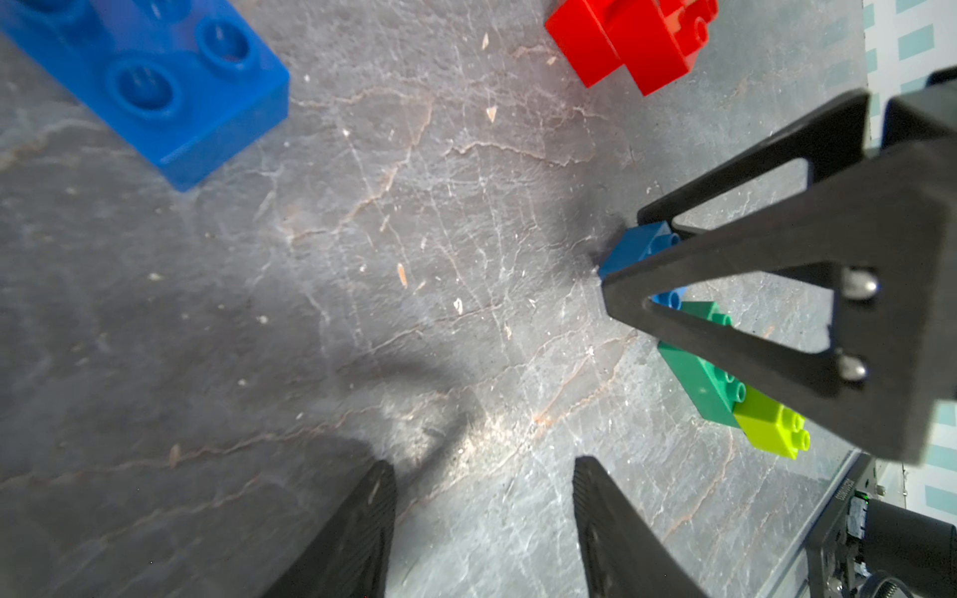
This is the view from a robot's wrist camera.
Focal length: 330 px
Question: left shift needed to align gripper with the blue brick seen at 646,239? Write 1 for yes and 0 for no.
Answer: 0

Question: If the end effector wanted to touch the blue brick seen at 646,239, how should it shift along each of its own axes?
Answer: 7 cm right, 4 cm up, 8 cm forward

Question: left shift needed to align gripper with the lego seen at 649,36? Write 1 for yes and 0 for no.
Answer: 0

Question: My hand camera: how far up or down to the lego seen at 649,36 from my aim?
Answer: 11 cm up

